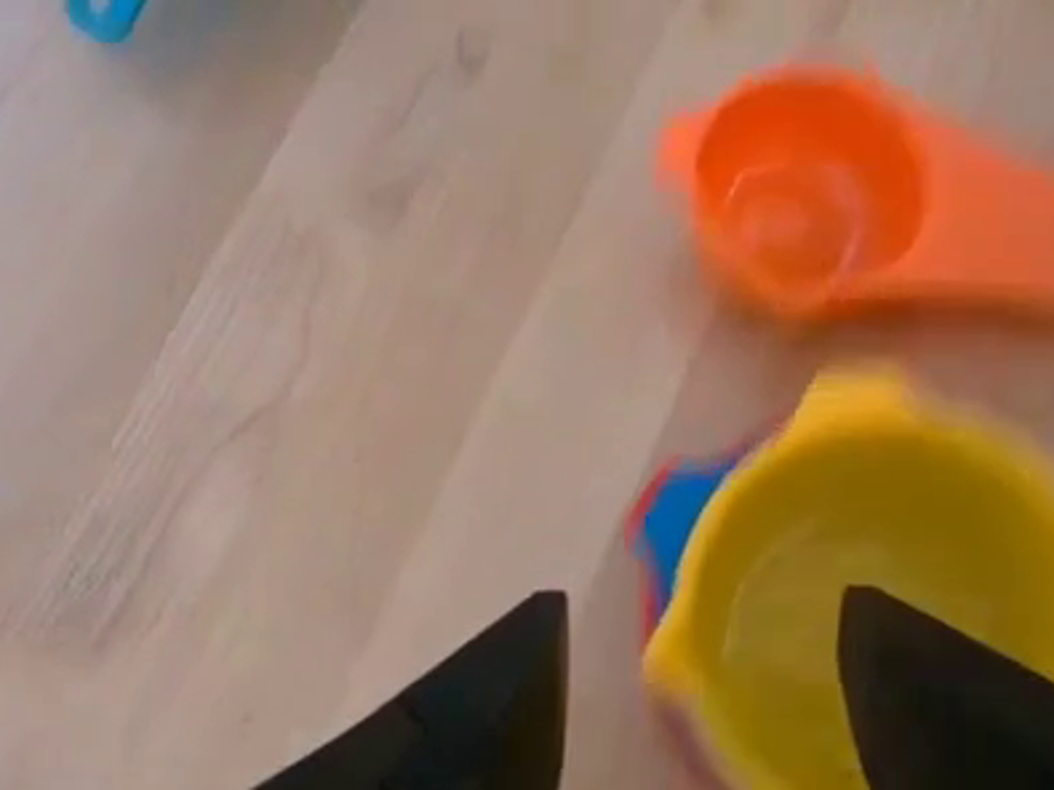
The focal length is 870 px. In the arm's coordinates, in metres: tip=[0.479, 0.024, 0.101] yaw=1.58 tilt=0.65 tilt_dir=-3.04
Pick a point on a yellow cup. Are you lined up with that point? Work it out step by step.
Yellow cup: at (895, 497)
Going straight down, the gripper lands at: (708, 669)
Error right in the picture ≈ 0.036 m
Error up in the picture ≈ 0.033 m
Picture right, in the arm's axes = (cos(yaw), sin(yaw)) = (cos(1.58), sin(1.58)) = (-0.009, 1.000)
Picture up, in the arm's axes = (-sin(yaw), cos(yaw)) = (-1.000, -0.009)
Move = error right × picture right + error up × picture up = 0.036 × (-0.009, 1.000) + 0.033 × (-1.000, -0.009) = (-0.033, 0.036) m
New position = tip + move = (0.479, 0.024) + (-0.033, 0.036) = (0.446, 0.060) m
Distance to move = √((-0.033)² + 0.036²) = 0.049 m
Lined up (within 0.02 m)? 0.049 ≥ 0.02, so no
